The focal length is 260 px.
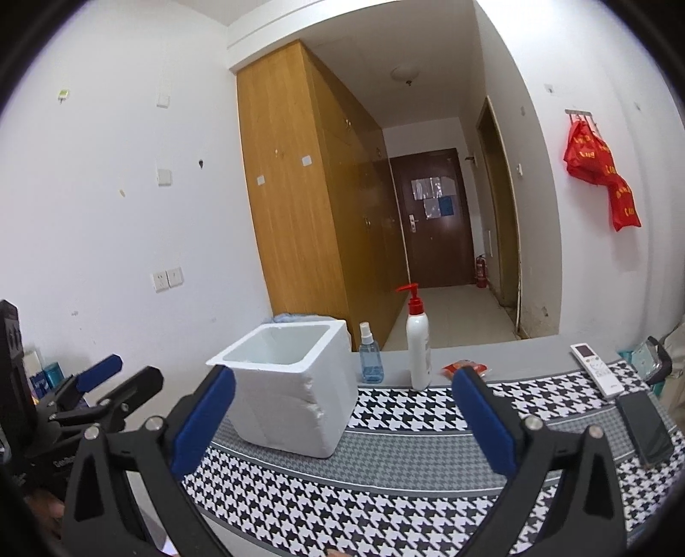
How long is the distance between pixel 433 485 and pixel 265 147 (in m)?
1.866

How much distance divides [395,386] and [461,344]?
1.805 m

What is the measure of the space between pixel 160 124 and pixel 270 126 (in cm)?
75.1

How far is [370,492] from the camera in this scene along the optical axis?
0.851 feet

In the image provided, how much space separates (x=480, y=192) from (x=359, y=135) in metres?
1.846

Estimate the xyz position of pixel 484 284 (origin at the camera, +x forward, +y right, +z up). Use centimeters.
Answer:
(334.7, 201.8, 10.1)

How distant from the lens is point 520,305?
6.037 ft

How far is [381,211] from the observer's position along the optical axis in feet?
8.881

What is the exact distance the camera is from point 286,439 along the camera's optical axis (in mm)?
339

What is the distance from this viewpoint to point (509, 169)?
5.195 ft

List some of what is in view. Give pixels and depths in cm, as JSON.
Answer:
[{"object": "blue spray bottle", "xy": [370, 360], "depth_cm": 51.4}, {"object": "houndstooth cloth", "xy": [384, 498], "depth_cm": 24.6}, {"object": "white foam box", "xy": [291, 386], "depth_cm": 30.3}, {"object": "red-pump lotion bottle", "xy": [418, 343], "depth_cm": 43.6}]

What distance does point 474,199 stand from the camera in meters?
3.305

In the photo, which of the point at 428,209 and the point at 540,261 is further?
the point at 428,209

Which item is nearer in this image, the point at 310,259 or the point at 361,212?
the point at 310,259

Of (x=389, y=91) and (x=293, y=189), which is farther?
(x=389, y=91)

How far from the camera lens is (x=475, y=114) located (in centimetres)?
206.6

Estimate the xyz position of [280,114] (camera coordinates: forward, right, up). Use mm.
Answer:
(1415, -412, 1169)

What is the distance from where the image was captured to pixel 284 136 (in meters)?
1.453
